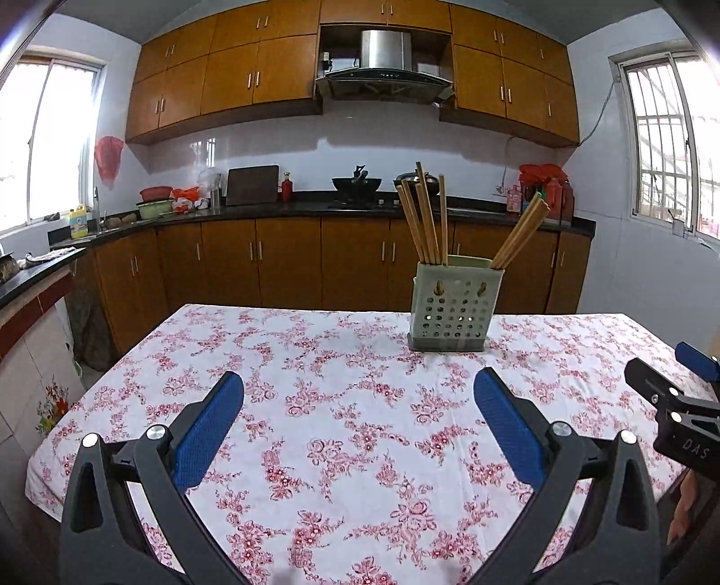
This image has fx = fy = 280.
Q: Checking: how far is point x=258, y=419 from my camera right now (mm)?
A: 277 mm.
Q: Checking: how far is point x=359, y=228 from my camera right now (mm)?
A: 1506 mm.
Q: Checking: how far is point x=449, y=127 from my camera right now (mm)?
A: 1797 mm.
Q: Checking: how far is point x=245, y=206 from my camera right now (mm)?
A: 1753 mm.
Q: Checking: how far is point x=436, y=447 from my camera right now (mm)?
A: 250 mm.
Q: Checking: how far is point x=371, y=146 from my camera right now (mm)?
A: 1858 mm.
